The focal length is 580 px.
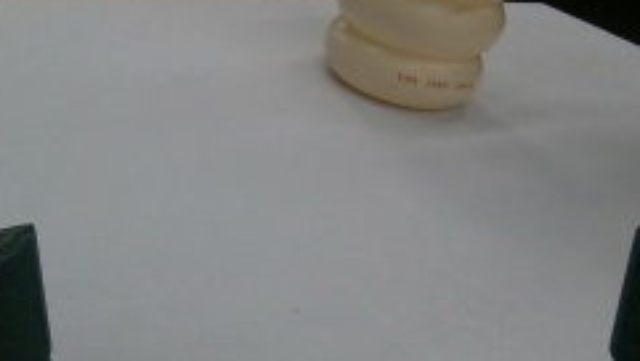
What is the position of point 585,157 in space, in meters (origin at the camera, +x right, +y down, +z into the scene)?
(0.157, -0.013, 0.361)

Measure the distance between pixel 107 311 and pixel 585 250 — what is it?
0.690 ft

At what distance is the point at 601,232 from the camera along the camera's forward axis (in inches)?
11.31

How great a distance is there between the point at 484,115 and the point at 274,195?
190 mm

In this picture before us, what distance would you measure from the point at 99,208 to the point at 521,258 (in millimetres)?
175

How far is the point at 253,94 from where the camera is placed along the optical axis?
0.33 metres

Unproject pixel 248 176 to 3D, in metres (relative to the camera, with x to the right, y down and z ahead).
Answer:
(-0.032, -0.002, 0.252)

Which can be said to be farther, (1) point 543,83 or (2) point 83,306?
(1) point 543,83

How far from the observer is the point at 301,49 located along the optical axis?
0.41 metres

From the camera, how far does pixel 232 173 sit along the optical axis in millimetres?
250

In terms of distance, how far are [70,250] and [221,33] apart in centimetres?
24.5

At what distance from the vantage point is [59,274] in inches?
6.92

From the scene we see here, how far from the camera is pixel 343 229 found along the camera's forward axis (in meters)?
0.24

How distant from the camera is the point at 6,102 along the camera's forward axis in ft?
0.83

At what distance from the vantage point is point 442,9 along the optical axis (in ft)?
1.08

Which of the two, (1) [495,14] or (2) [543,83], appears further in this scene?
(2) [543,83]

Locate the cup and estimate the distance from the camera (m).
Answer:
(423, 19), 0.329 m

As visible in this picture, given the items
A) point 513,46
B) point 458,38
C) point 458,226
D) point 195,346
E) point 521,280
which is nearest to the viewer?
point 195,346
